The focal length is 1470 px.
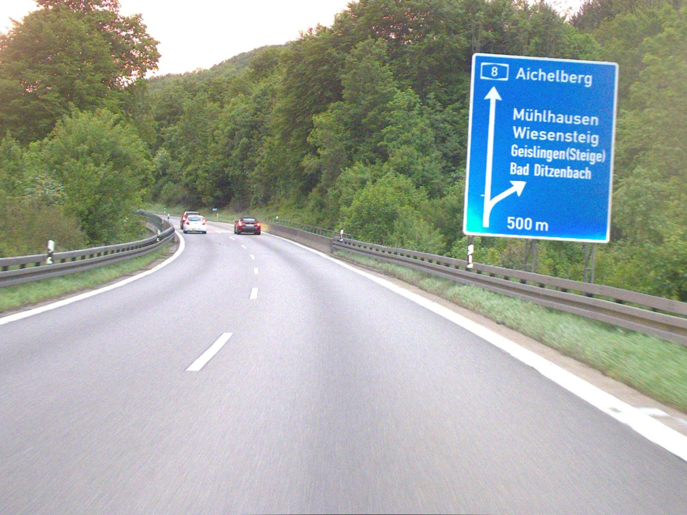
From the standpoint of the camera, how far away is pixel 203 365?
16.9m

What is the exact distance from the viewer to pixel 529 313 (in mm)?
24790

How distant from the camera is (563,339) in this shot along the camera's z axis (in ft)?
68.2

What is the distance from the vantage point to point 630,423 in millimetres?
12228

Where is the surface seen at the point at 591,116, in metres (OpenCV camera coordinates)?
(7.60, -4.31, 44.96)

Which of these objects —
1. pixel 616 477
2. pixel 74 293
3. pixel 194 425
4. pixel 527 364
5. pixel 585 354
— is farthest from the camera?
pixel 74 293

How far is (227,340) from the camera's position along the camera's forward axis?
20747 millimetres

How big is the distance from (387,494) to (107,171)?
2029 inches

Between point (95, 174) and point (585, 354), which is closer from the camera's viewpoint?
point (585, 354)

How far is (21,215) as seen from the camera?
149ft

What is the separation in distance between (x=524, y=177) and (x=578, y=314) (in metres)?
21.3

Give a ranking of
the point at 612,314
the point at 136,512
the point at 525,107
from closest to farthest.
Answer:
the point at 136,512, the point at 612,314, the point at 525,107

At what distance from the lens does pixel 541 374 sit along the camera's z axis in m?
16.5

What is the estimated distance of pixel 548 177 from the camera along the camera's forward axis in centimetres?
4488

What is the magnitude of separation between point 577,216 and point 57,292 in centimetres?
1842

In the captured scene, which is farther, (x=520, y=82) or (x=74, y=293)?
(x=520, y=82)

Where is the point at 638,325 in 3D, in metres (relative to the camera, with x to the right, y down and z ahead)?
(3.92, 0.89, 19.47)

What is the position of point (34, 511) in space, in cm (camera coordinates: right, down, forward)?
(-169, 138, 808)

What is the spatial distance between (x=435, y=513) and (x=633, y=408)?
5.65m

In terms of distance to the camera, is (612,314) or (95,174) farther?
(95,174)

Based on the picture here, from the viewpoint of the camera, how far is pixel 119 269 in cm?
4453

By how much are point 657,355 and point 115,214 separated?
55951 millimetres

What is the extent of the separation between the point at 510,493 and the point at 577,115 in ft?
122
